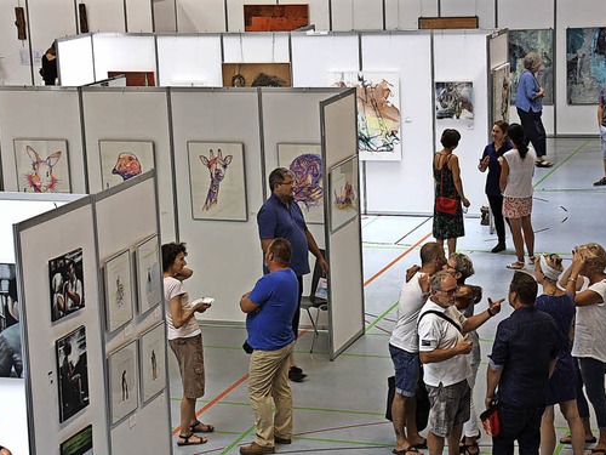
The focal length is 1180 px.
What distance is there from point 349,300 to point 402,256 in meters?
3.17

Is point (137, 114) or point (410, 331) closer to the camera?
point (410, 331)

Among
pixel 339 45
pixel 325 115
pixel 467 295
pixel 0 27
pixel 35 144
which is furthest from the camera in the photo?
pixel 0 27

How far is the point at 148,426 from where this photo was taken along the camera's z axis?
8334 mm

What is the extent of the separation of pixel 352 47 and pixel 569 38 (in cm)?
672

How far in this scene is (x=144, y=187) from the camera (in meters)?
8.14

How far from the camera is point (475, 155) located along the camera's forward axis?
55.2 ft

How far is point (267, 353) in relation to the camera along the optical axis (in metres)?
9.04

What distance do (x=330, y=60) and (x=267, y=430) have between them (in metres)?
9.16

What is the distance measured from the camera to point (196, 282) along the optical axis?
1313cm

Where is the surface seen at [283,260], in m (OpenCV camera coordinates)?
(-0.15, 0.25, 8.91)

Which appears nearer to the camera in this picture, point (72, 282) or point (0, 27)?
point (72, 282)

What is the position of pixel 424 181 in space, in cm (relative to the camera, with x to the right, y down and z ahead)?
(178, -67, 1722)

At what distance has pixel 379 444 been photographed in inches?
371

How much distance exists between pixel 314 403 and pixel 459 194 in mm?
3901

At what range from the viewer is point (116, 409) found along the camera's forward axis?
305 inches

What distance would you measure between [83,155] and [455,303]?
6.11 m

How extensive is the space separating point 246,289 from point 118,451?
5.17 meters

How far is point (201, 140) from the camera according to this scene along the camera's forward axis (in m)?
12.9

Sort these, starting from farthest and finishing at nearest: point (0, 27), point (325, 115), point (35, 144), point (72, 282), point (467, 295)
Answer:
point (0, 27), point (35, 144), point (325, 115), point (467, 295), point (72, 282)

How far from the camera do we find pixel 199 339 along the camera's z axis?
9373 millimetres

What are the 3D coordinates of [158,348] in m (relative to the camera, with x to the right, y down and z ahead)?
(-1.03, 0.86, 8.36)
